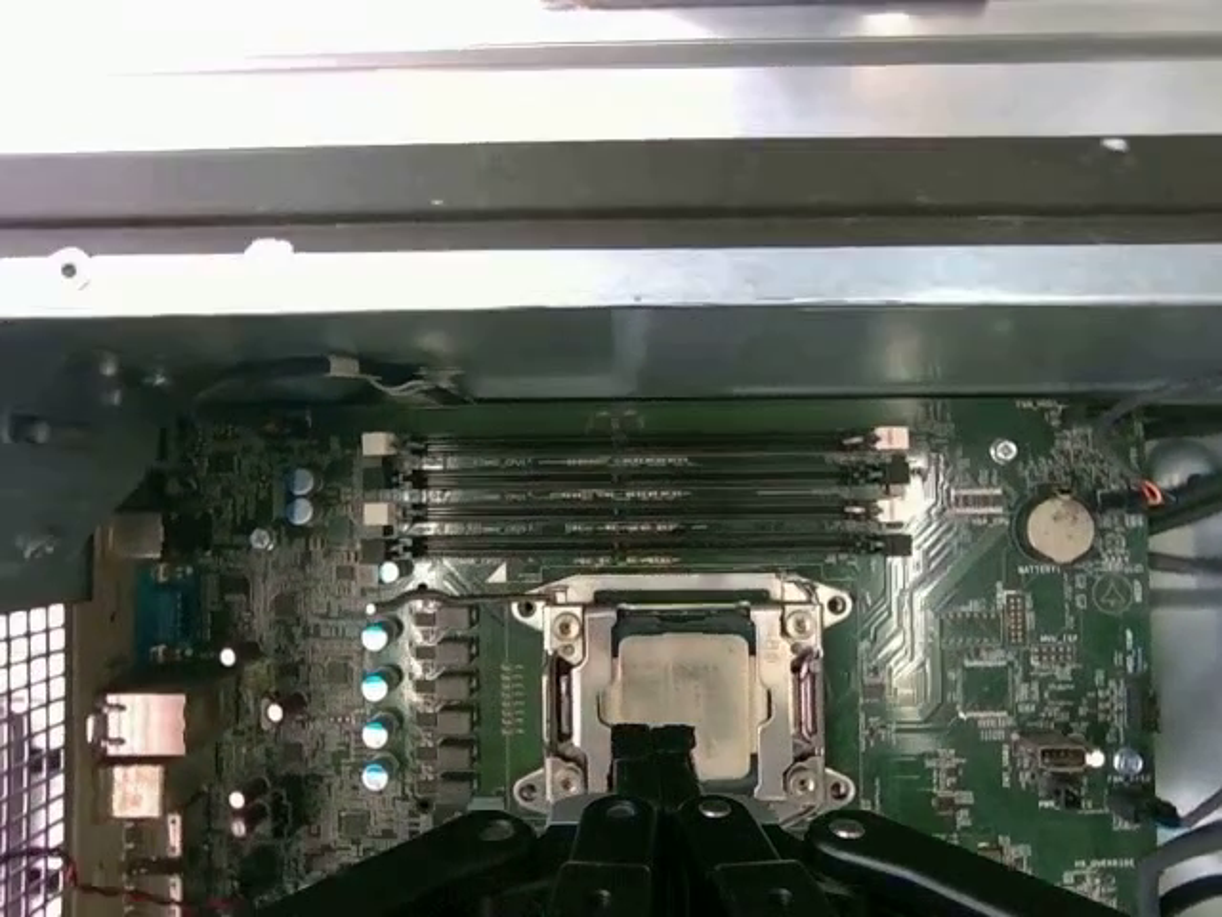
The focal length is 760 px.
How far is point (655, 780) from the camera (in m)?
0.131
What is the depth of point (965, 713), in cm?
22.8
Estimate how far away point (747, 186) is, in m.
0.083
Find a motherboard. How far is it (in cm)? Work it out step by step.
Position in the image: (884, 600)
Endpoints: (135, 645), (1148, 654)
Apparent span = sqrt((1148 - 135)^2 + (654 - 645)^2) = 1013 px
True span: about 30.4 cm
Depth = focal length * true span / apparent span = 760 * 30.4 / 1013 = 22.8 cm
